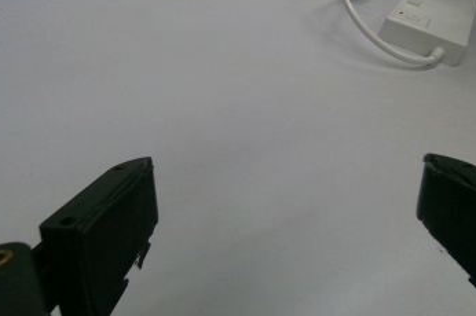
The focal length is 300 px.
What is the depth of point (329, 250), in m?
0.164
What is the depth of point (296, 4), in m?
0.380
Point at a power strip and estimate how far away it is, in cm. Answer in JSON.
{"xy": [428, 22], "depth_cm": 32.8}
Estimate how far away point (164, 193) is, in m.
0.177
